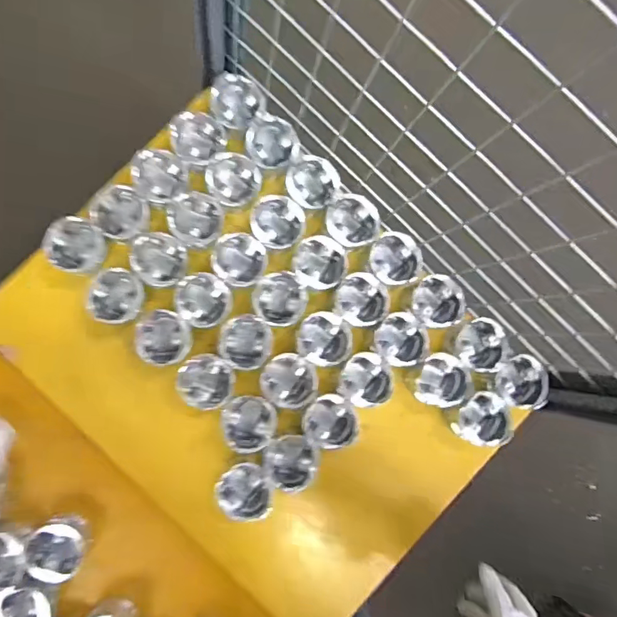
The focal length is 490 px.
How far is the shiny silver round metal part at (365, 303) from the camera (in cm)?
67.3
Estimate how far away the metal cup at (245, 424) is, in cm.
65.8
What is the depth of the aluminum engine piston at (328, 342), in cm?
66.7
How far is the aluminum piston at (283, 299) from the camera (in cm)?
66.6
